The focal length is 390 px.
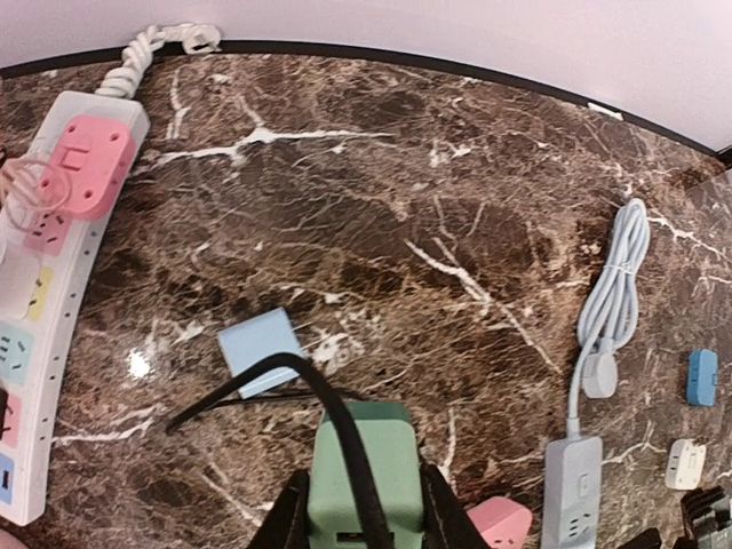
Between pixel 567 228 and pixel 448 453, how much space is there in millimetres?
221

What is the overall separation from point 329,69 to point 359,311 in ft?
0.66

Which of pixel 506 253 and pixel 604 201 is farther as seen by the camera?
pixel 604 201

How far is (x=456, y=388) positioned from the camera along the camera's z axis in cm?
26.5

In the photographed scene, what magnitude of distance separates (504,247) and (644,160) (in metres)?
0.28

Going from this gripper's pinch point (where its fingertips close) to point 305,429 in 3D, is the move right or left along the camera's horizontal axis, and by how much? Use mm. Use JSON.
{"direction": "left", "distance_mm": 35}

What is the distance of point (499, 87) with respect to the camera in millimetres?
339

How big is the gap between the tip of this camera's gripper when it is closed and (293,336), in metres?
0.14

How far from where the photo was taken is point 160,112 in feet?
0.85

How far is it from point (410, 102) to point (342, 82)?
59 millimetres

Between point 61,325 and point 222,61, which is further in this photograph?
point 222,61

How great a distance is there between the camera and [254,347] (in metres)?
0.21

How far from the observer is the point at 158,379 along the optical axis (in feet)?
0.73

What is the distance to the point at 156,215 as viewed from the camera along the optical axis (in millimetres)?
243

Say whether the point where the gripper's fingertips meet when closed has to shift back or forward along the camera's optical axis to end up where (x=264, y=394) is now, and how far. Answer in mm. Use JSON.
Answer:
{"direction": "forward", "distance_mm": 144}

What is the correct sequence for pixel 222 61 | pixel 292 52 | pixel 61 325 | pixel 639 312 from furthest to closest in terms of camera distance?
pixel 639 312
pixel 292 52
pixel 222 61
pixel 61 325

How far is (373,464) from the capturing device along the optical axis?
0.09m

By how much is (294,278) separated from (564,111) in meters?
0.33

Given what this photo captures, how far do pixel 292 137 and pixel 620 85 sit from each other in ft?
1.30

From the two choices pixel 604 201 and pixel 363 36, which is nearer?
pixel 363 36

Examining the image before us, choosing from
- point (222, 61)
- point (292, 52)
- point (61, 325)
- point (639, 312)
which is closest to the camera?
point (61, 325)

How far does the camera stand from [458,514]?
0.07 metres

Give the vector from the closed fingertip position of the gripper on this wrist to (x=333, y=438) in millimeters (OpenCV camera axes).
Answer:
(-8, -12, 2)

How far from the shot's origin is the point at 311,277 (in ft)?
0.85

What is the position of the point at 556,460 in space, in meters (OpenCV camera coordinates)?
(0.154, 0.142, 0.252)

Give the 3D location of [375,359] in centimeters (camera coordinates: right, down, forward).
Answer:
(1.3, 5.6, 25.7)

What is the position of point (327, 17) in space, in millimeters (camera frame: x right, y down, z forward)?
(-25, -225, 292)
